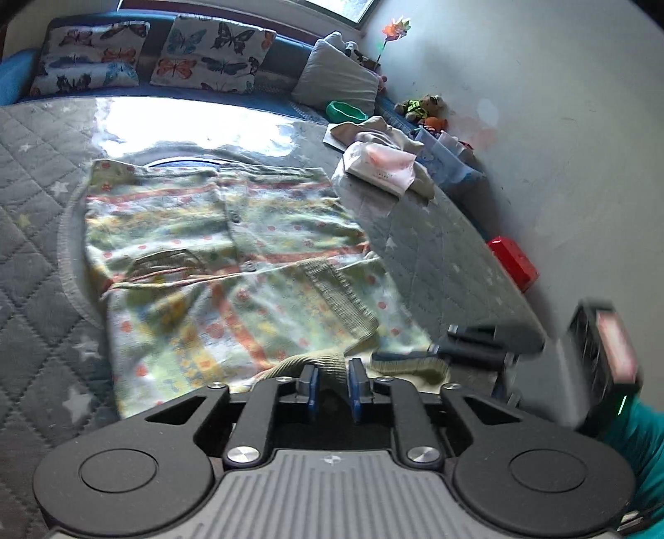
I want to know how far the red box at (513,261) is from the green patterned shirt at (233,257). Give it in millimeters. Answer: 1442 millimetres
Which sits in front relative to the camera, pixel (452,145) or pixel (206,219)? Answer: Pixel (206,219)
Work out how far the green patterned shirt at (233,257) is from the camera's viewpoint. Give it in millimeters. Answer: 288 millimetres
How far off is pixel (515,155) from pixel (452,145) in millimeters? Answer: 406 millimetres
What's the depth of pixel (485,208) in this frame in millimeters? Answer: 1707 millimetres
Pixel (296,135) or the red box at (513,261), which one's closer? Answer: Pixel (296,135)
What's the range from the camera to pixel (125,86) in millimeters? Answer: 1004 millimetres
